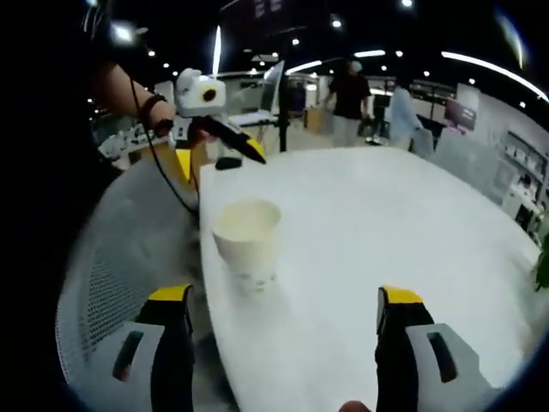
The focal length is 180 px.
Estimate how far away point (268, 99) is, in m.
0.671
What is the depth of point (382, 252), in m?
0.272
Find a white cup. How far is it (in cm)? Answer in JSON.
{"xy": [244, 231], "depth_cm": 17.1}
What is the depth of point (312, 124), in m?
4.861
